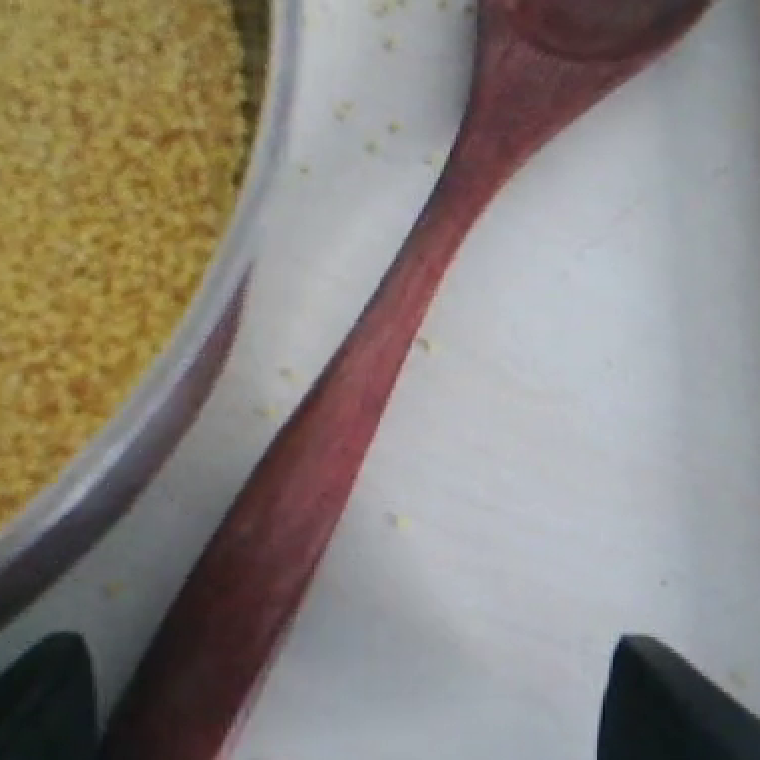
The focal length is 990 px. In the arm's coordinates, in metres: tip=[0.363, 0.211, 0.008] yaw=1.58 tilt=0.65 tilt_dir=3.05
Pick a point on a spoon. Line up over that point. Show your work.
Spoon: at (549, 55)
Where the gripper would land: (341, 706)
Error right in the picture ≈ 0.034 m
Error up in the picture ≈ 0.108 m
Picture right, in the arm's axes = (cos(yaw), sin(yaw)) = (cos(1.58), sin(1.58)) = (-0.009, 1.000)
Picture up, in the arm's axes = (-sin(yaw), cos(yaw)) = (-1.000, -0.009)
Move = error right · picture right + error up · picture up = 0.034 · (-0.009, 1.000) + 0.108 · (-1.000, -0.009) = (-0.108, 0.033) m
Goal = tip + move = (0.363, 0.211) + (-0.108, 0.033) = (0.255, 0.244) m
Distance to move = √((-0.108)² + 0.033²) = 0.113 m
Already lined up (within 0.02 m)? 0.113 ≥ 0.02, so no
